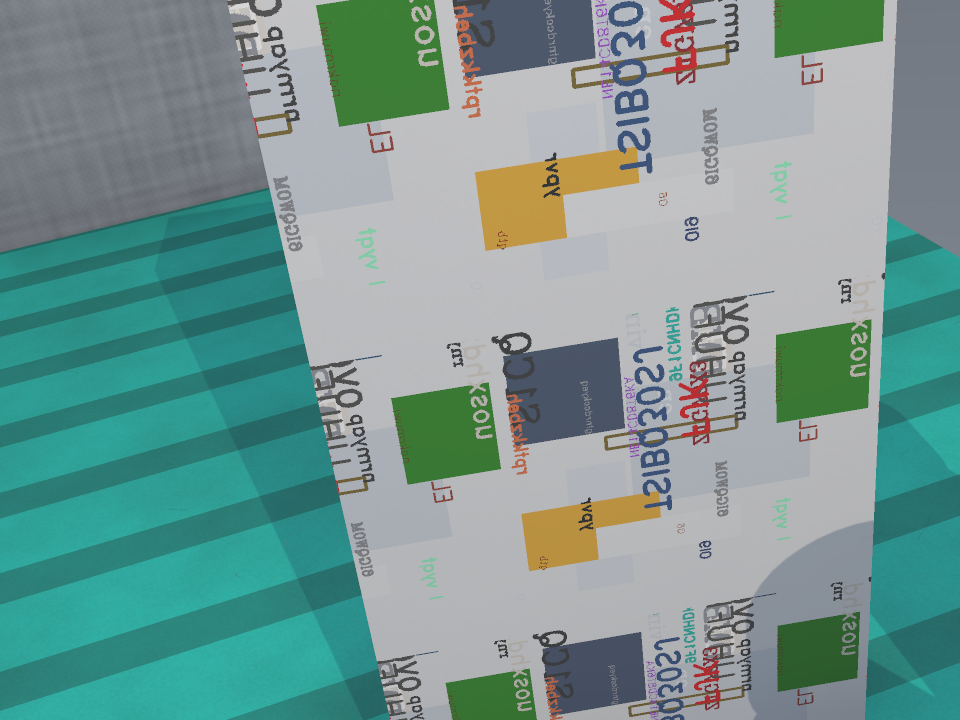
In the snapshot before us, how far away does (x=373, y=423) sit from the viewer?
0.657ft

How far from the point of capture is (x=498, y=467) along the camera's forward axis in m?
0.21

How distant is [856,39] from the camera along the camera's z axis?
0.18 metres

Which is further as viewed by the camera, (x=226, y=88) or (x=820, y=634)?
(x=226, y=88)

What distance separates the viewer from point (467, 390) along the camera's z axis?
0.20 meters

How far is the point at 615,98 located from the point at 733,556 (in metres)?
0.09

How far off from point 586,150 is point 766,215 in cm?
3.1

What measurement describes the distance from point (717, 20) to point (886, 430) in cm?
20.3

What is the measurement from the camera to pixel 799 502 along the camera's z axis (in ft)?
0.71

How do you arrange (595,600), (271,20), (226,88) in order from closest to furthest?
(271,20) → (595,600) → (226,88)

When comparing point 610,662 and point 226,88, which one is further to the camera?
point 226,88

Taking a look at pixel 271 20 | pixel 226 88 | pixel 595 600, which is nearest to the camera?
pixel 271 20

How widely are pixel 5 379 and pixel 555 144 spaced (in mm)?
318

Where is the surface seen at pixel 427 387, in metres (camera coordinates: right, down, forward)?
(-0.008, 0.004, 0.198)

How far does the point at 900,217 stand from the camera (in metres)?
1.88

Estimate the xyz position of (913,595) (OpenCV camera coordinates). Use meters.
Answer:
(0.102, 0.055, 0.291)

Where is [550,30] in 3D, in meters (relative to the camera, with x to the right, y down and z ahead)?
(0.010, -0.046, 0.172)

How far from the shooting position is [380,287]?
0.19 meters

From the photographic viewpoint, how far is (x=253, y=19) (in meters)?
0.17

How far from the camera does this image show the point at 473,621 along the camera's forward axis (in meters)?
0.22

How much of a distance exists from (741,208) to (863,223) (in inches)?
0.79

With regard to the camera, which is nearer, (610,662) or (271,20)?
(271,20)

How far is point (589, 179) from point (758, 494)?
6.8 cm
